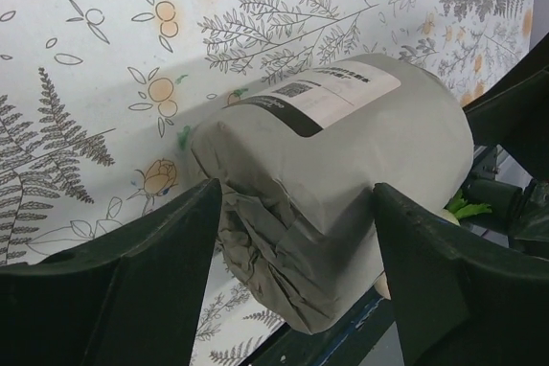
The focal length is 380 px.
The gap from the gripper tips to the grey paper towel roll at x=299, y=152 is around 1.8 cm.
